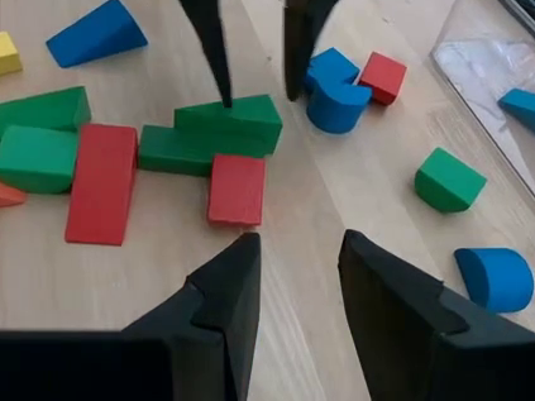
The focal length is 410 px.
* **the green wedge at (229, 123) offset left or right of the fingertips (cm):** left 3.3
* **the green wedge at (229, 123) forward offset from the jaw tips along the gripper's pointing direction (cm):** 14.7
